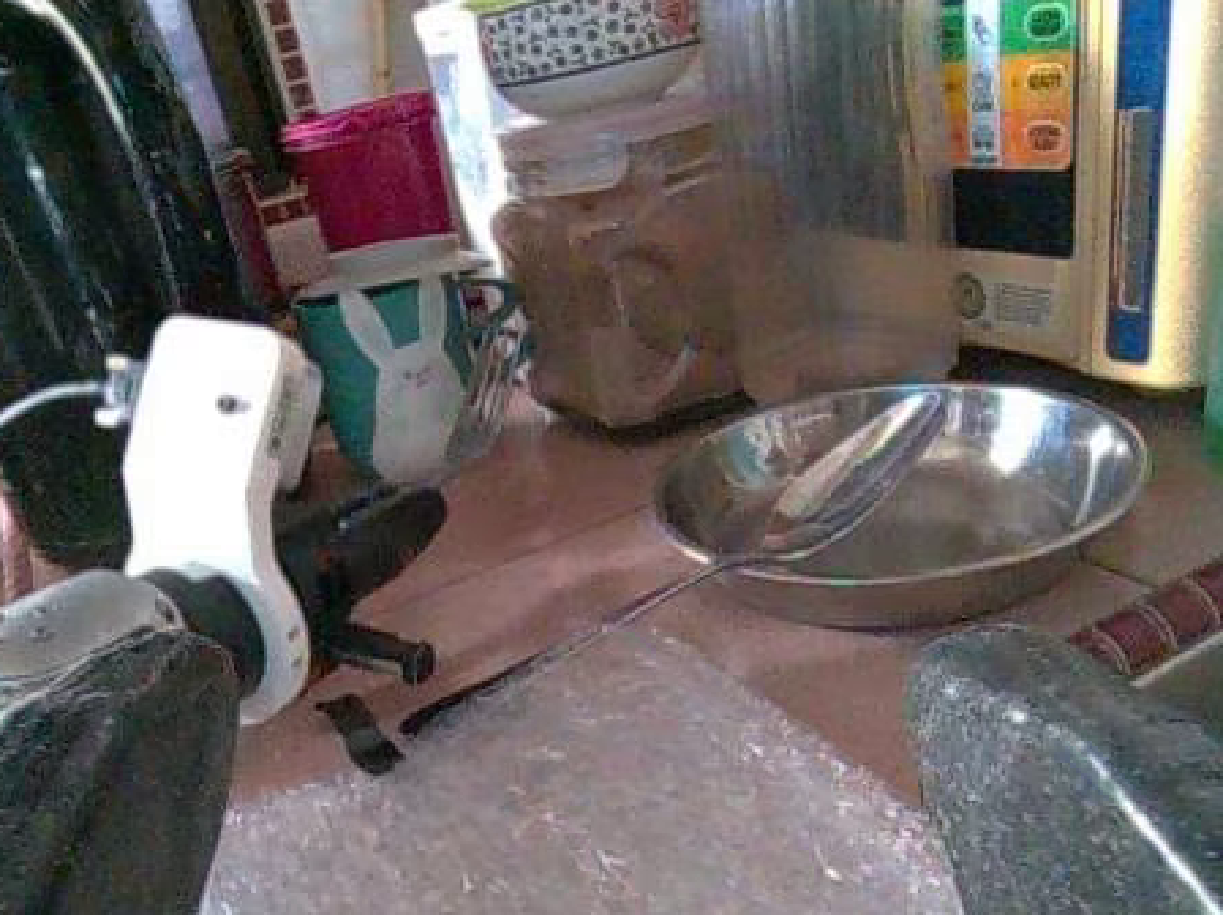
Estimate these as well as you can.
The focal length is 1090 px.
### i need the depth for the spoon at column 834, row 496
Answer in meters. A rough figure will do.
0.33 m

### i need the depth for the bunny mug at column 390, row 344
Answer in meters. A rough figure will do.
0.51 m

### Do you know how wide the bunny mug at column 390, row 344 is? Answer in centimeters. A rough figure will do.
9 cm

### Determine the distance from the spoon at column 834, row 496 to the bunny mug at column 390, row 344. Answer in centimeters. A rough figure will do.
25 cm

